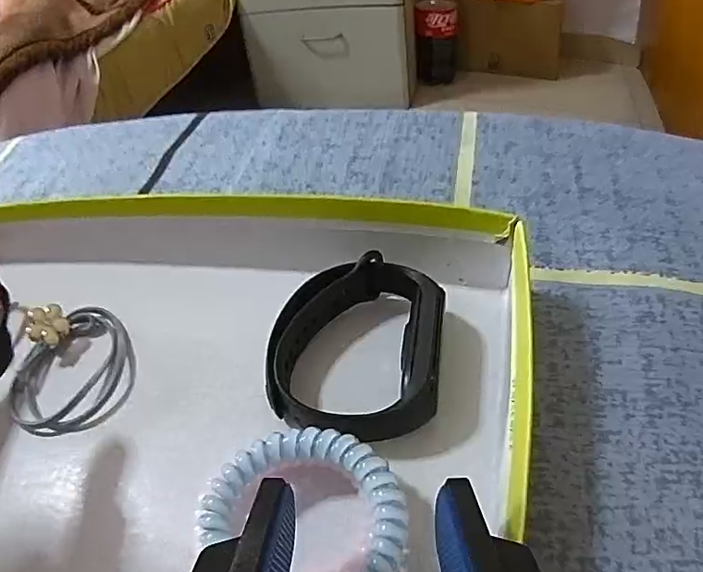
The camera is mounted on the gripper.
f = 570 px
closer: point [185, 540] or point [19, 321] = point [185, 540]
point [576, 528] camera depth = 0.136 m
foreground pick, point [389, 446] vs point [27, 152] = point [389, 446]
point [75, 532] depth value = 0.148 m
